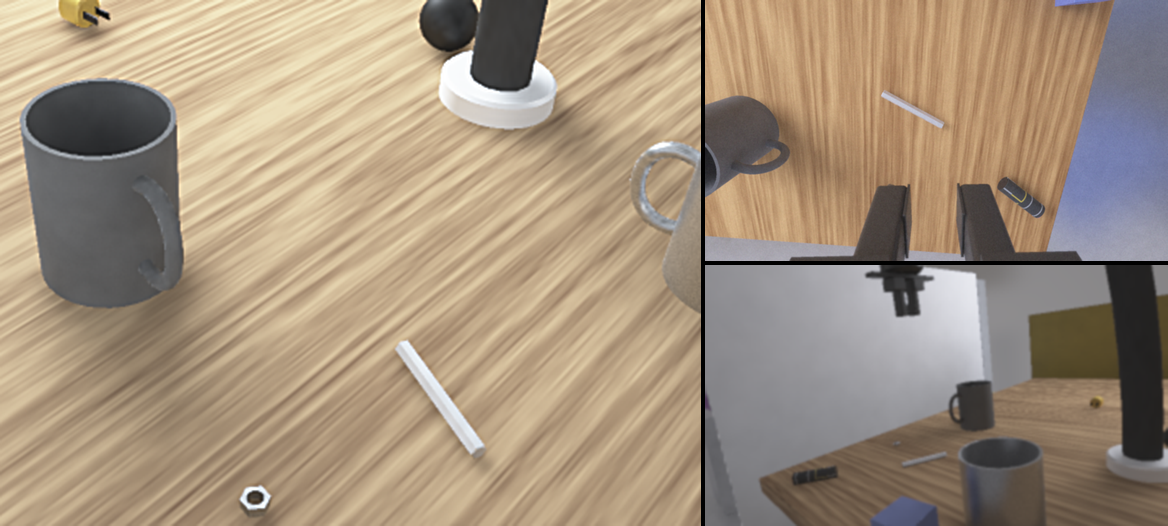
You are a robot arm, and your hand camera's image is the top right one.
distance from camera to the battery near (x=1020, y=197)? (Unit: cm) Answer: It's 36.6 cm away.
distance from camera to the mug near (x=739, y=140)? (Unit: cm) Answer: It's 29.1 cm away.
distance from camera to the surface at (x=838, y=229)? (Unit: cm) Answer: It's 41.4 cm away.
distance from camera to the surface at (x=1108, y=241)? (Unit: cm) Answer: It's 156.8 cm away.
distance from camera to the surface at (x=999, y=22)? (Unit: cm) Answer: It's 31.1 cm away.
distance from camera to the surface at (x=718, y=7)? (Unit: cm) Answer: It's 31.1 cm away.
